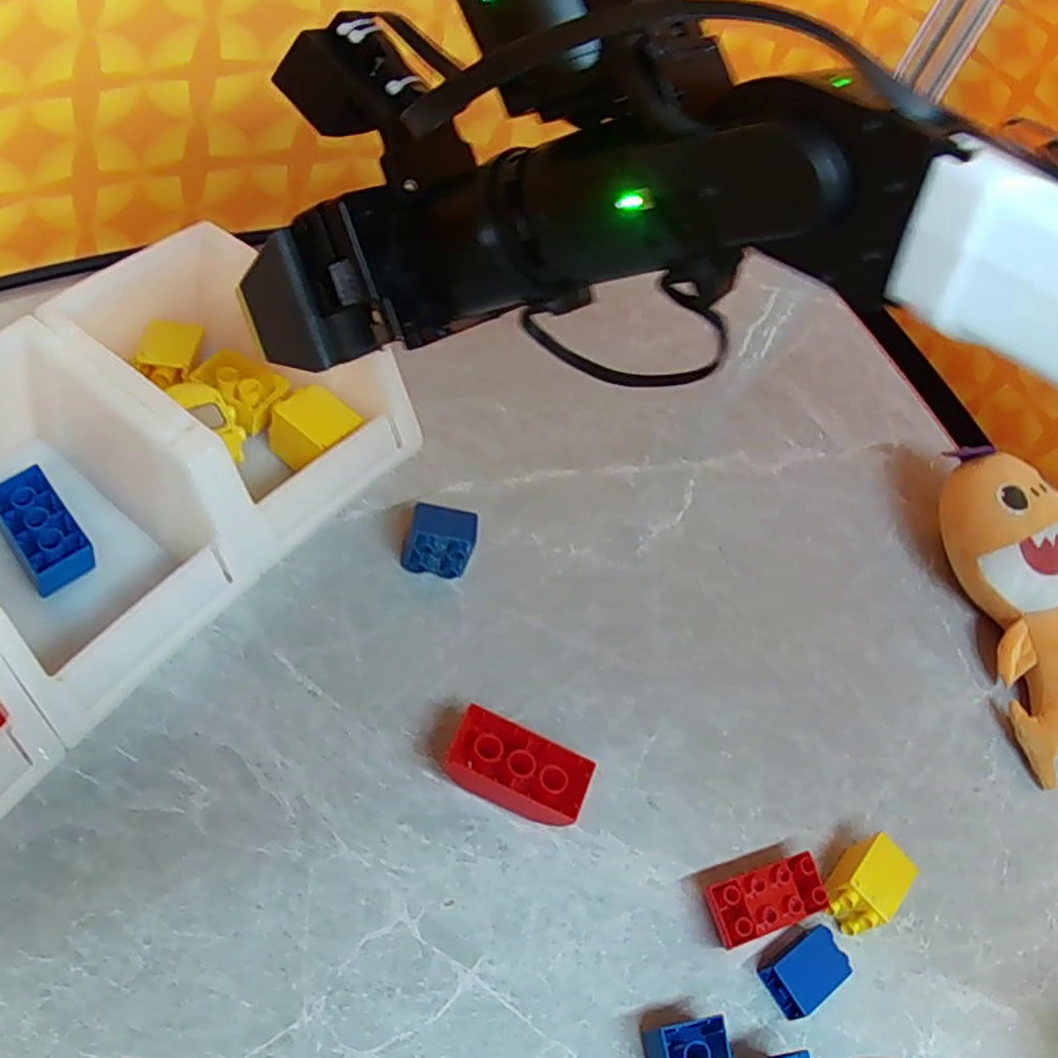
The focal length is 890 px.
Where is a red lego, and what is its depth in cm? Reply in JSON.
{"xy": [494, 760], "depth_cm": 39.0}
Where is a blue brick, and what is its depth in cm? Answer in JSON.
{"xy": [798, 976], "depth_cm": 38.1}
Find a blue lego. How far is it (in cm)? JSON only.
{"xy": [31, 512], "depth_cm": 38.3}
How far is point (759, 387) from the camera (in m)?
0.605
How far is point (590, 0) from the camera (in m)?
0.209
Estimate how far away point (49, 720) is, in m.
0.325
